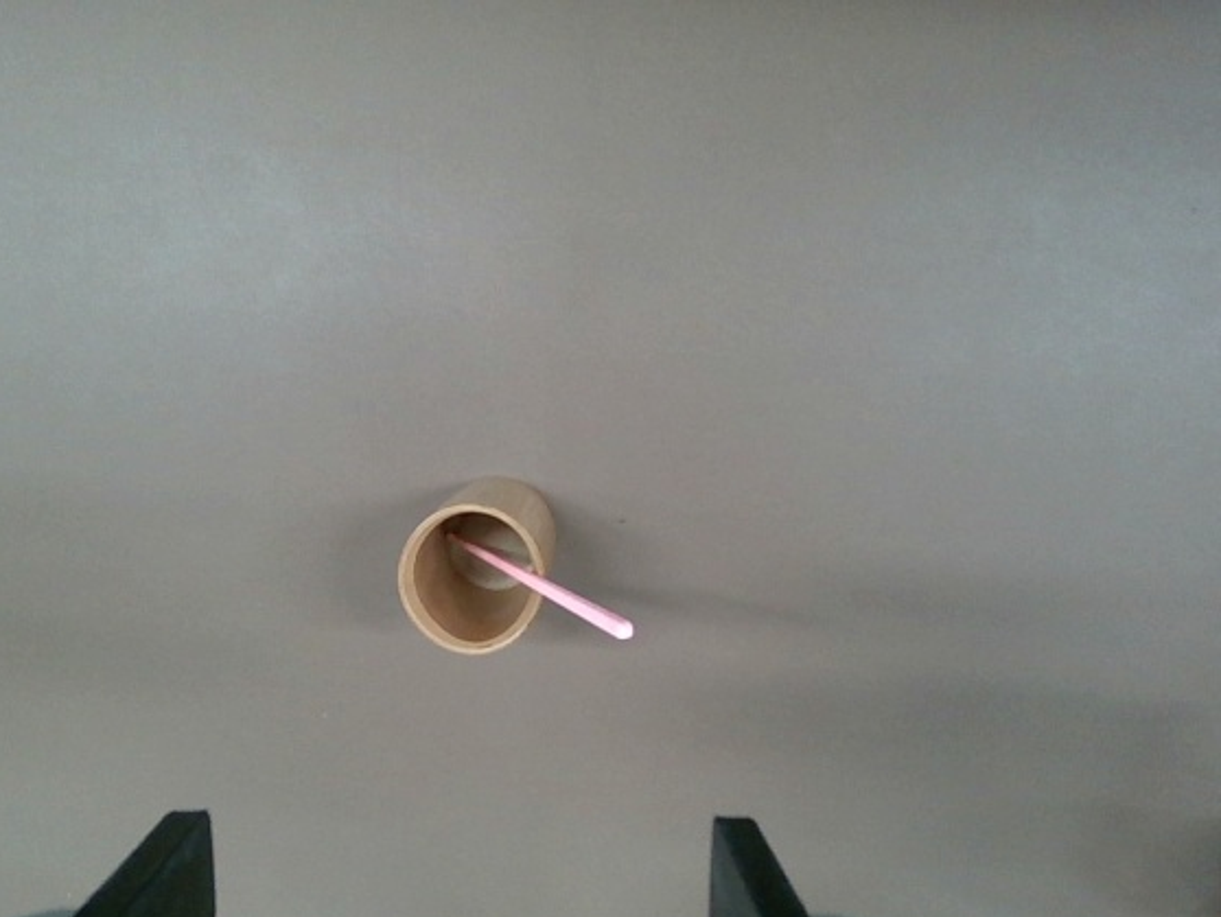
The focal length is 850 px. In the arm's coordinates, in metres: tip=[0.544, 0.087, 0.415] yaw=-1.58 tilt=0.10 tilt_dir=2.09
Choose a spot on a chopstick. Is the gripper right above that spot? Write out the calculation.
Chopstick: pixel (554, 594)
Where the gripper would land: (556, 515)
Gap right in the picture ≈ 0.005 m
Gap up in the picture ≈ -0.018 m
Picture right, in the arm's axes = (cos(yaw), sin(yaw)) = (cos(-1.58), sin(-1.58)) = (-0.009, -1.000)
Picture up, in the arm's axes = (-sin(yaw), cos(yaw)) = (1.000, -0.009)
Move = gap right * picture right + gap up * picture up = 0.005 * (-0.009, -1.000) + (-0.018) * (1.000, -0.009) = (-0.018, -0.005) m
New position = tip + move = (0.544, 0.087) + (-0.018, -0.005) = (0.526, 0.082) m
Length of the move = sqrt((-0.018)^2 + (-0.005)^2) = 0.019 m
Lined up (within 0.02 m)? 0.019 < 0.02, so yes
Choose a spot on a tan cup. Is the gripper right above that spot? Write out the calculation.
Tan cup: pixel (469, 576)
Where the gripper would land: (556, 515)
Gap right in the picture ≈ -0.058 m
Gap up in the picture ≈ -0.040 m
Picture right, in the arm's axes = (cos(yaw), sin(yaw)) = (cos(-1.58), sin(-1.58)) = (-0.009, -1.000)
Picture up, in the arm's axes = (-sin(yaw), cos(yaw)) = (1.000, -0.009)
Move = gap right * picture right + gap up * picture up = -0.058 * (-0.009, -1.000) + (-0.040) * (1.000, -0.009) = (-0.039, 0.058) m
New position = tip + move = (0.544, 0.087) + (-0.039, 0.058) = (0.505, 0.145) m
Length of the move = sqrt((-0.039)^2 + 0.058^2) = 0.070 m
Lined up (within 0.02 m)? 0.070 >= 0.02, so no
